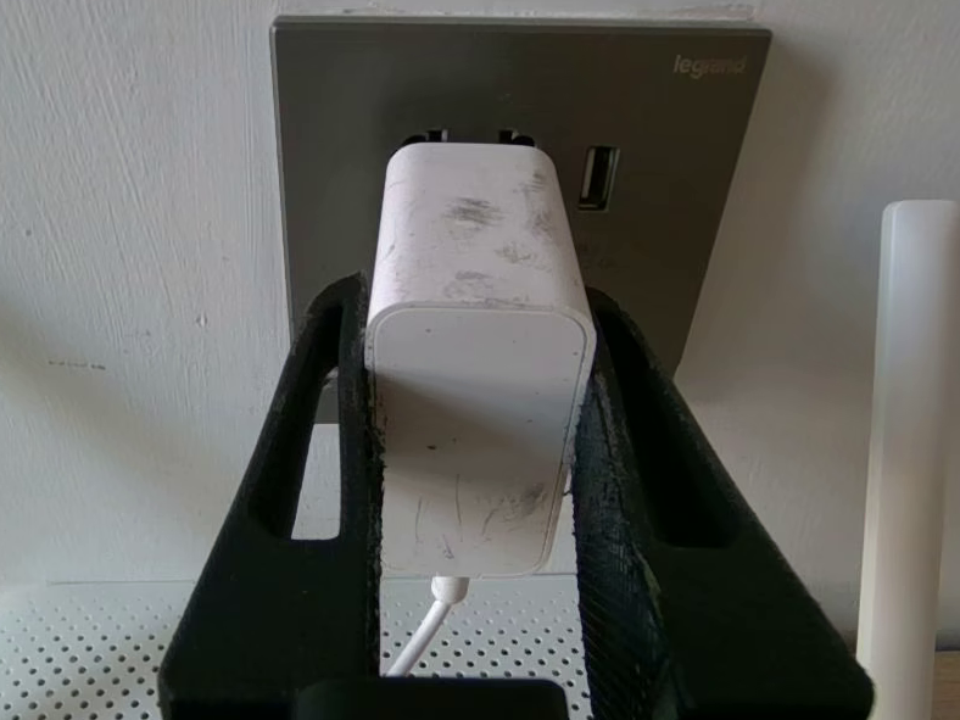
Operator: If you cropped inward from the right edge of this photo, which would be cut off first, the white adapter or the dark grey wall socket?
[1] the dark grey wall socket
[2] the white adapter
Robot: 1
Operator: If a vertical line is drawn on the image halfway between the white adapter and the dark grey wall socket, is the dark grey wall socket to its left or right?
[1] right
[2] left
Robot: 1
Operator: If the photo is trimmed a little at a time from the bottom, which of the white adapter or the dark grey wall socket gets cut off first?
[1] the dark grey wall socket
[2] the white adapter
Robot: 2
